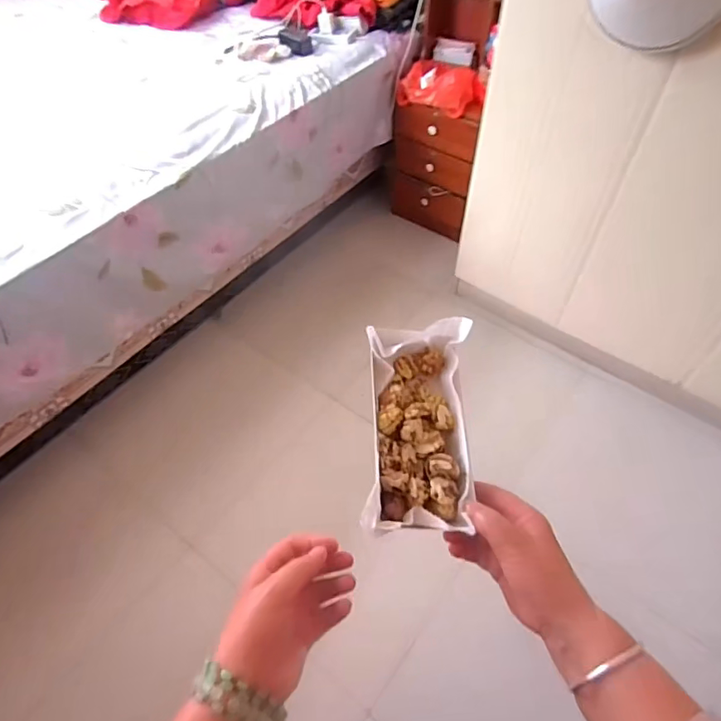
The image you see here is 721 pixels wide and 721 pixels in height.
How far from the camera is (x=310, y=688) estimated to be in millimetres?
1122

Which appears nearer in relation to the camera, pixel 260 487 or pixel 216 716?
pixel 216 716

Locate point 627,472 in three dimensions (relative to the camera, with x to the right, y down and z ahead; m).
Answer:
(0.874, 0.367, 1.637)

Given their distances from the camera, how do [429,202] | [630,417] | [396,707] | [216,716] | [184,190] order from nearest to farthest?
[216,716] < [396,707] < [184,190] < [630,417] < [429,202]

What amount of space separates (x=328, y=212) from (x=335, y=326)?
595mm

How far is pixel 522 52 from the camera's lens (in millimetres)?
1170

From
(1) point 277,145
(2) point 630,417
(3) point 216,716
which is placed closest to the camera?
(3) point 216,716

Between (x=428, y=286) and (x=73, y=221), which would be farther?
(x=428, y=286)

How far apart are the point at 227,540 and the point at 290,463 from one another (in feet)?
0.838

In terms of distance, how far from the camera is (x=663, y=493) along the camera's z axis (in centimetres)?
158.0

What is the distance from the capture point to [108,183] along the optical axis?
46.94 inches

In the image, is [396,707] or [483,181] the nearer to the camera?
[396,707]

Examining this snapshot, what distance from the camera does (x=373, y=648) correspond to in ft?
3.765

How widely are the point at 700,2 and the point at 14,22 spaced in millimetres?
2181

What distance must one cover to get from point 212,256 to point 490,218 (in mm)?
841

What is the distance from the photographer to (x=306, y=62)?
1.517 metres

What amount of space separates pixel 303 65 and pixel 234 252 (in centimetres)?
59.9

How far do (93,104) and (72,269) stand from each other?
0.643m

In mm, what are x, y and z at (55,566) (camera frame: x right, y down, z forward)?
(-812, 548, 1330)

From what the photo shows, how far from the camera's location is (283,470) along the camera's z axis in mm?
1309

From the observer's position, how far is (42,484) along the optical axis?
1.412m

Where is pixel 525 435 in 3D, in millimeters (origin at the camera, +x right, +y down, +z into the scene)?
(592, 270, 1802)

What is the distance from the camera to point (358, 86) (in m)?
1.544
